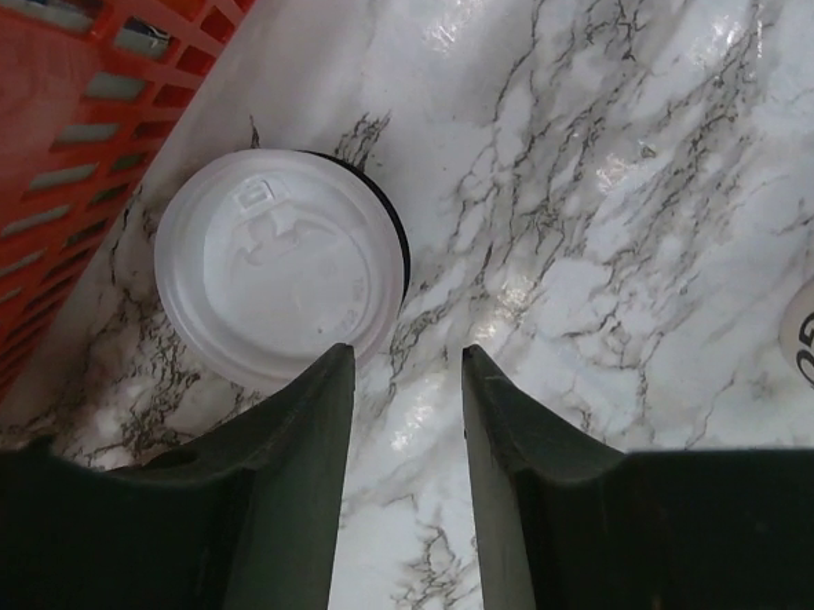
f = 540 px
Q1. Is nudging the white lid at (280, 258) to the right in the camera frame the way to close the gap between it and the gripper?
A1. Yes.

Q2. To place a caption next to the white lid outside the gap between the white lid and the gripper, should it sit to the right or left of the white lid?
A2. Left.

